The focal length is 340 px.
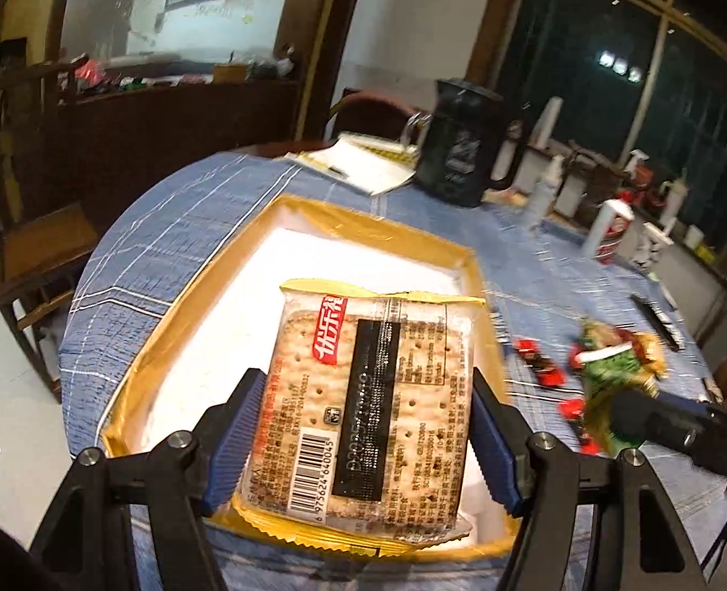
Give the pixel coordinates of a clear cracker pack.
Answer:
(364,409)

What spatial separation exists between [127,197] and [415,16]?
170.0 centimetres

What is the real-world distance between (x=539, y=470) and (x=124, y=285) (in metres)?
0.31

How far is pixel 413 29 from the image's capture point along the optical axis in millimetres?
1405

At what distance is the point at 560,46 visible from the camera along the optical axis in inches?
44.64

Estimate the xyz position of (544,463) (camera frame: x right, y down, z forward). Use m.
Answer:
(0.044, 0.041, 0.065)

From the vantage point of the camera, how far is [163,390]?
18.0 cm

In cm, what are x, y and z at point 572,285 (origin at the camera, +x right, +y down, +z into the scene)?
(34.2, -1.4, 47.1)

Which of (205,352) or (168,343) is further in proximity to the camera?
(205,352)

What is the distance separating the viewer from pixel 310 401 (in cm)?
10.0

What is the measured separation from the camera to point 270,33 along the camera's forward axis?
1263 millimetres

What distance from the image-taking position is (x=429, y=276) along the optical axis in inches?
14.32

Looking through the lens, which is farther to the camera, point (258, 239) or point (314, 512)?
point (258, 239)

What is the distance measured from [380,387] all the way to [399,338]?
17 mm

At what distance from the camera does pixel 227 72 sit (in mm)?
1105

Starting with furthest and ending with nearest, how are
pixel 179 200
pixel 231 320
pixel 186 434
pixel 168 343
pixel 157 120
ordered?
pixel 157 120
pixel 179 200
pixel 231 320
pixel 168 343
pixel 186 434

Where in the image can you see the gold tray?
[364,213]

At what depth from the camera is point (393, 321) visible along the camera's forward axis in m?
0.11

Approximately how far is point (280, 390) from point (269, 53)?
5.890 feet

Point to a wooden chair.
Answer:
(37, 256)
